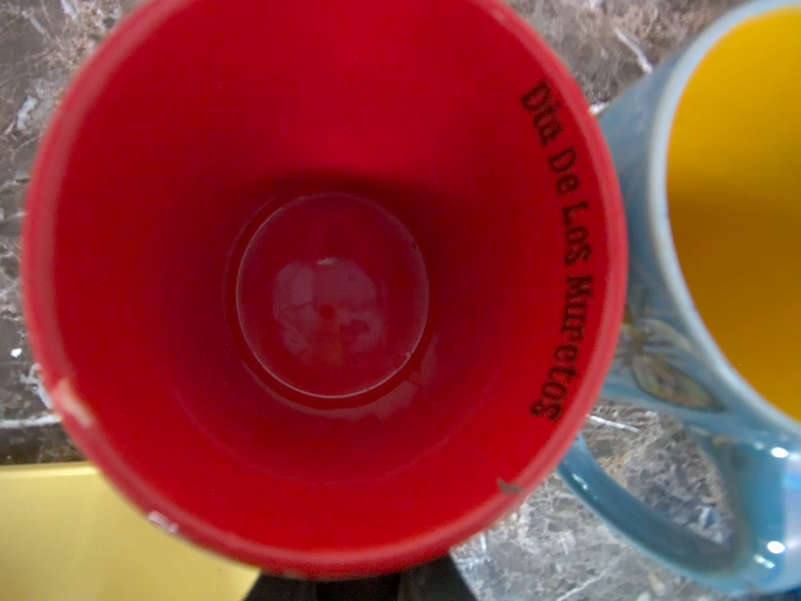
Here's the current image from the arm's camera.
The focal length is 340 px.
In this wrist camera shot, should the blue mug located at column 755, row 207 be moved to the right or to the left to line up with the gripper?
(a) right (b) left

b

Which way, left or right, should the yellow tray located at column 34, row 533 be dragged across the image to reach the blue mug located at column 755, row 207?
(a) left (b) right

b

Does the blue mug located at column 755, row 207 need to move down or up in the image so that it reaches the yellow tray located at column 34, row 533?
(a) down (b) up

a

